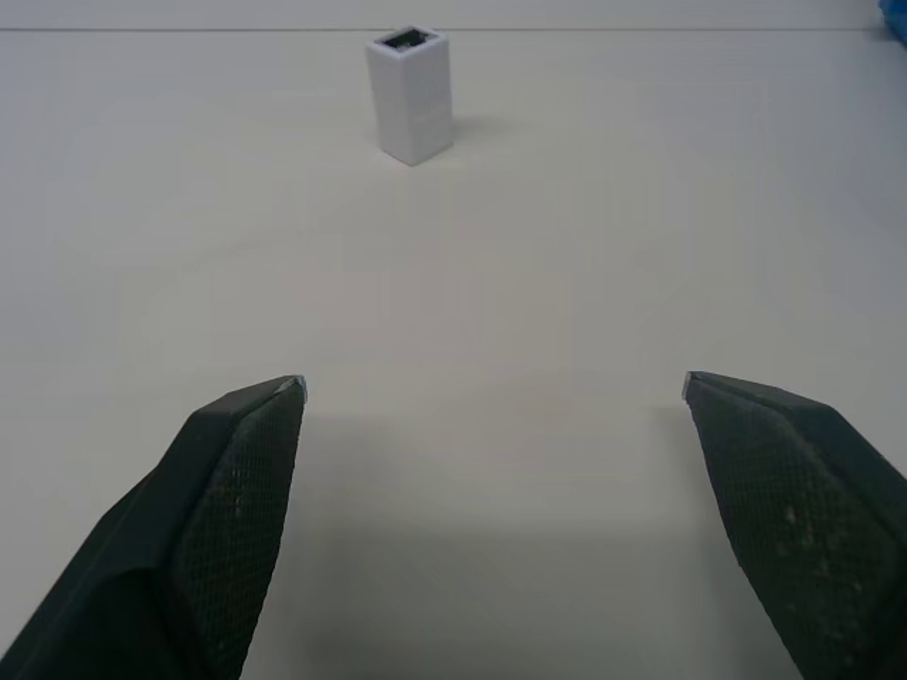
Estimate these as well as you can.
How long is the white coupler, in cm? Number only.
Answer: 3.8
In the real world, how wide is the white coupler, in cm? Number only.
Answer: 2.4
